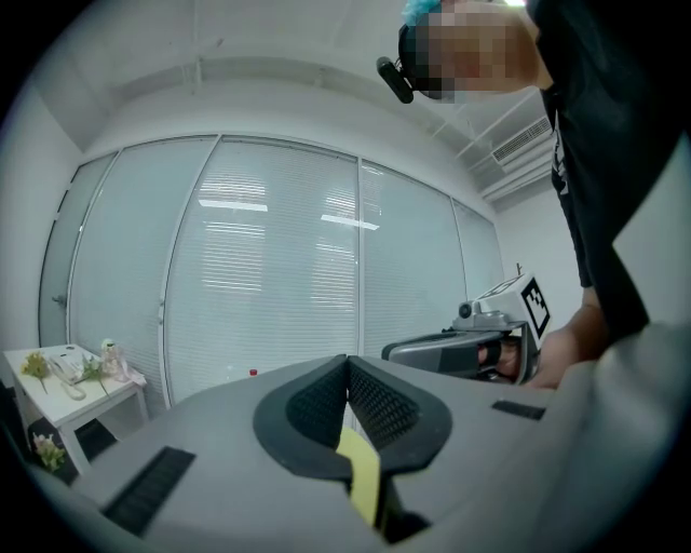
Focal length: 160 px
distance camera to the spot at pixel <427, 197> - 136 centimeters.
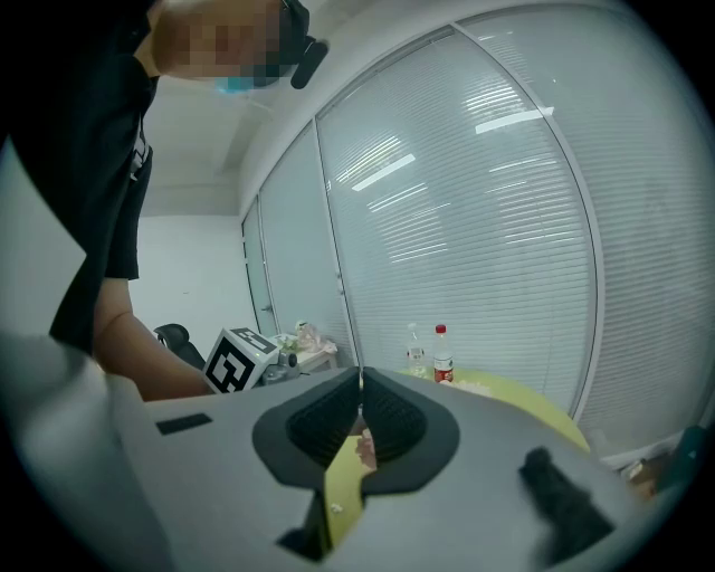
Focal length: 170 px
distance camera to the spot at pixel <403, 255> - 71 centimeters.
